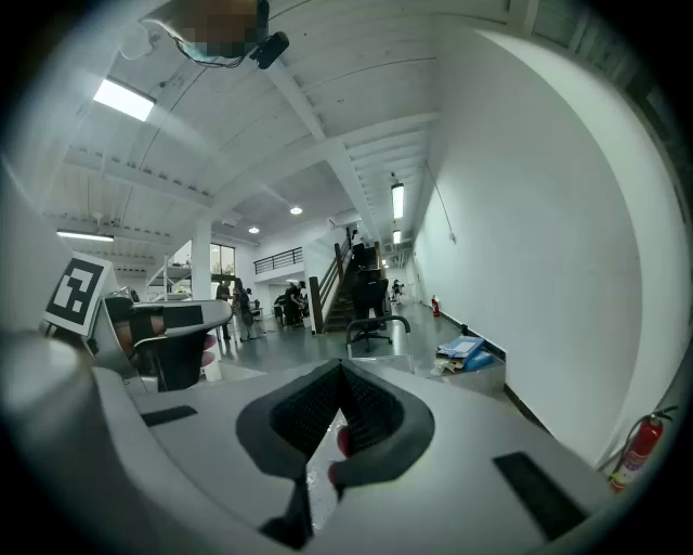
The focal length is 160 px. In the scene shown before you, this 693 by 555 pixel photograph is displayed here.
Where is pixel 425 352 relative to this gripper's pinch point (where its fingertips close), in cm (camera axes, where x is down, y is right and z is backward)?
(74.4, 89.8, -153.3)

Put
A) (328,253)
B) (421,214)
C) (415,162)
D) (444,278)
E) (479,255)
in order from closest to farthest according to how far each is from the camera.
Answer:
1. (479,255)
2. (415,162)
3. (444,278)
4. (421,214)
5. (328,253)

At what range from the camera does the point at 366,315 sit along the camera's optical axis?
81.34 inches

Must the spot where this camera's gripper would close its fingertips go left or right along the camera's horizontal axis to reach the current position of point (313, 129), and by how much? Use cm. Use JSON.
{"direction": "left", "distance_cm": 29.4}

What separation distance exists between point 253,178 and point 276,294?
5016 mm

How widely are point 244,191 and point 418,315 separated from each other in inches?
162.67

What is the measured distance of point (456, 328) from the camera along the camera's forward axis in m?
2.153

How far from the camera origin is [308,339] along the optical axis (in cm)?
306.8

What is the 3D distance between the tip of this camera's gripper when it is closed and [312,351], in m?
2.486

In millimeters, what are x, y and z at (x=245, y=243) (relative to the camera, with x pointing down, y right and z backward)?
(-1551, -4081, -6043)

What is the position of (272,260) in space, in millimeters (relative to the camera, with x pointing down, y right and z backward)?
(-772, -2736, -5866)

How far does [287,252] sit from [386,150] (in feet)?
15.865

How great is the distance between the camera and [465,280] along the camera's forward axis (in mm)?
1784

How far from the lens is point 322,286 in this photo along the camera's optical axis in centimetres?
396.8

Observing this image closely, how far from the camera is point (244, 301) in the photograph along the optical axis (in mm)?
3690

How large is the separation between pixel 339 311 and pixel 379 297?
2123 millimetres

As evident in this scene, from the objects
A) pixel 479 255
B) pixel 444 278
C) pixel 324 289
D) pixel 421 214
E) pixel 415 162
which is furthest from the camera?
pixel 324 289

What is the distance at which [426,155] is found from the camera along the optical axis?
1.877m

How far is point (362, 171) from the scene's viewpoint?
2.192 m

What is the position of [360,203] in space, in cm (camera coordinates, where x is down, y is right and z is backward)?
(-140.3, 27.1, -278.5)

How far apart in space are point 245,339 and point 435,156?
16.571 feet

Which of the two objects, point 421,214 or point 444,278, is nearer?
point 444,278

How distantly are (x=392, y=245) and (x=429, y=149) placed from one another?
3.236 m

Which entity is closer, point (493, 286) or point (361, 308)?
point (493, 286)

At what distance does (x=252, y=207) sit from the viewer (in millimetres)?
4299

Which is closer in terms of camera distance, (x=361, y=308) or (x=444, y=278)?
(x=361, y=308)

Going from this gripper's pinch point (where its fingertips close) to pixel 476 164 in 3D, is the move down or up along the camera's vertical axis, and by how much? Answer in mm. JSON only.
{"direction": "up", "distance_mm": 979}
